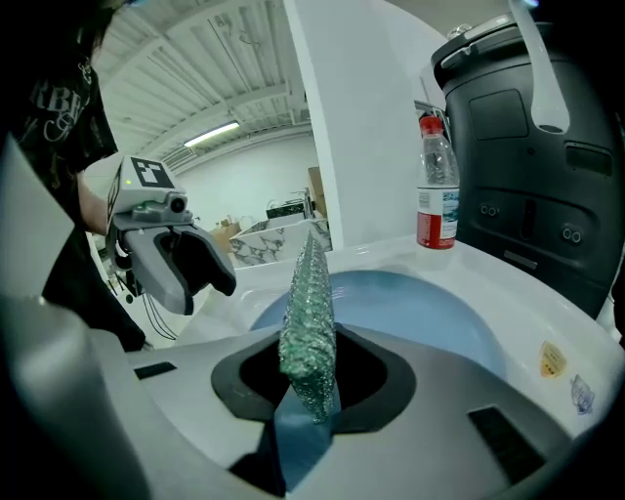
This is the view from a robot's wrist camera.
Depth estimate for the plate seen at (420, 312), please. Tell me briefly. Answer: The plate seen at (420, 312) lies at roughly 149 mm from the camera.
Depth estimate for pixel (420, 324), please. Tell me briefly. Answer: Pixel (420, 324) lies at roughly 137 mm from the camera.
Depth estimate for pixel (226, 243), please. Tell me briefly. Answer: Pixel (226, 243) lies at roughly 3166 mm from the camera.
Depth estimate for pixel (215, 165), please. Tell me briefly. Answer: Pixel (215, 165) lies at roughly 3126 mm from the camera.
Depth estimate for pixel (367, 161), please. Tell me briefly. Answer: Pixel (367, 161) lies at roughly 284 mm from the camera.
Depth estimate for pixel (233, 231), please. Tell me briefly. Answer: Pixel (233, 231) lies at roughly 3401 mm from the camera.
